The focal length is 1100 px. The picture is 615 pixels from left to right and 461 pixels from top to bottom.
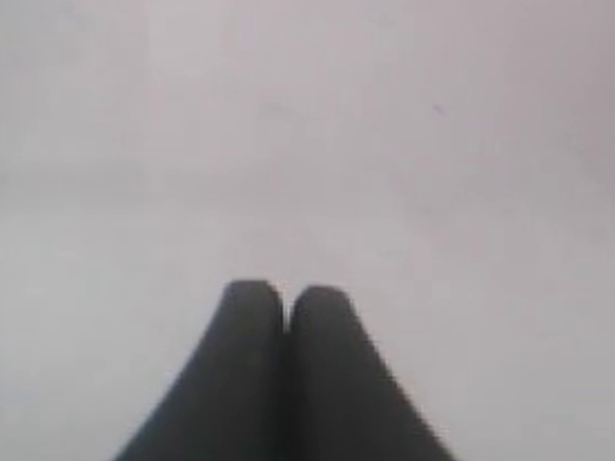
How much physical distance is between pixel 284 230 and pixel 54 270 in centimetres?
7.8

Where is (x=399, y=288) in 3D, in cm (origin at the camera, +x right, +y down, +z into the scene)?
(3.0, 1.9, 36.7)

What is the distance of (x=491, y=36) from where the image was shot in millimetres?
493

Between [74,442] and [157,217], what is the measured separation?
9.2 centimetres

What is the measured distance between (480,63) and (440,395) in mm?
186

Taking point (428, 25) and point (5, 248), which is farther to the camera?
point (428, 25)

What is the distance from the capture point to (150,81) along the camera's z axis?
434mm

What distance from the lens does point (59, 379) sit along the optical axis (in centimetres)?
32.4

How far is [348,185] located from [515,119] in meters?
0.088

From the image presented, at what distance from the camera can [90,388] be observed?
0.323 meters

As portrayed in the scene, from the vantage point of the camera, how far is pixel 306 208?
39.1cm

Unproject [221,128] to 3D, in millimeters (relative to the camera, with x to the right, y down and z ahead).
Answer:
(-33, -39, 419)

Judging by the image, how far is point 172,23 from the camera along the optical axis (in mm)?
467

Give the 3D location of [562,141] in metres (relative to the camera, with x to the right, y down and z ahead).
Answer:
(0.102, -0.036, 0.439)

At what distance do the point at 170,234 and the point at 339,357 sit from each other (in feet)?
0.898

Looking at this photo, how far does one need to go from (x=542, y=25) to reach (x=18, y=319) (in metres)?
0.286

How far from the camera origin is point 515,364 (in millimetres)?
351

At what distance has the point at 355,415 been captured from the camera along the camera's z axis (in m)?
0.091

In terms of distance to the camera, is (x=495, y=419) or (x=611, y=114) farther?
(x=611, y=114)

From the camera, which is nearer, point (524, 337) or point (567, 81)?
point (524, 337)

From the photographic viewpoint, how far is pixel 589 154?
17.15 inches
